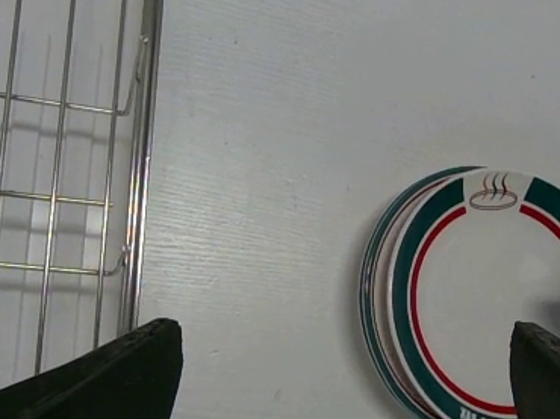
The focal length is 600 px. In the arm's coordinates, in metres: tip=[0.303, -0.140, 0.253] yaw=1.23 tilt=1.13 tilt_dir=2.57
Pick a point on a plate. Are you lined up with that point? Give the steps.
Plate: at (498, 250)
Going straight down, the gripper lands at: (183, 359)
Gap right in the picture ≈ 0.227 m
Gap up in the picture ≈ 0.087 m
Picture right, in the arm's axes = (cos(yaw), sin(yaw)) = (cos(1.23), sin(1.23)) = (0.334, 0.942)
Picture up, in the arm's axes = (-sin(yaw), cos(yaw)) = (-0.942, 0.334)
Move = gap right * picture right + gap up * picture up = 0.227 * (0.334, 0.942) + 0.087 * (-0.942, 0.334) = (-0.006, 0.243) m
Target = tip + move = (0.303, -0.140) + (-0.006, 0.243) = (0.297, 0.103) m
Length of the move = sqrt((-0.006)^2 + 0.243^2) = 0.243 m
Lined up (within 0.02 m)? 0.243 >= 0.02, so no
